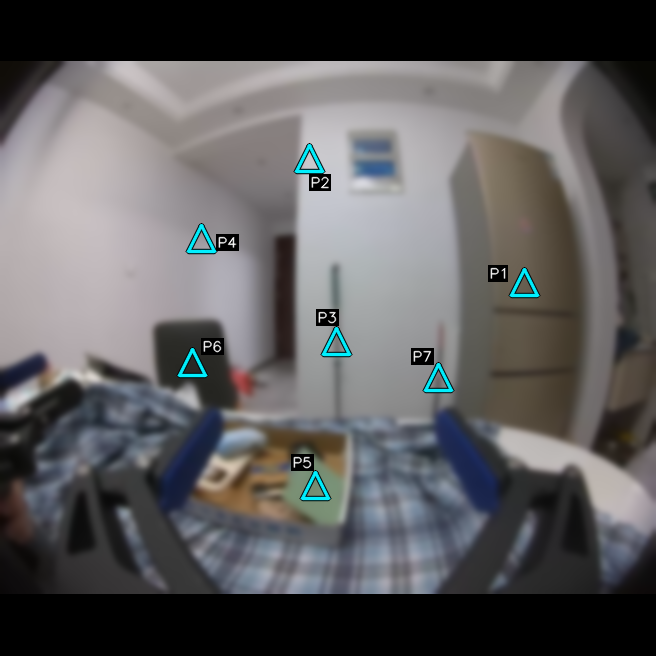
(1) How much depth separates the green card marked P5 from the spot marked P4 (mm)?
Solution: approximately 2024 millimetres
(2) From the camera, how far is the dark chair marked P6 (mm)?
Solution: approximately 1022 millimetres
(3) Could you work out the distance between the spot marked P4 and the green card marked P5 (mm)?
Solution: approximately 2672 millimetres
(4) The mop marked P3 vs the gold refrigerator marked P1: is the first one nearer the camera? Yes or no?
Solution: no
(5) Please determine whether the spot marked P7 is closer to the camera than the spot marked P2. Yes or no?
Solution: yes
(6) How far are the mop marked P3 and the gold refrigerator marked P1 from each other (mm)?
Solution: approximately 1010 millimetres
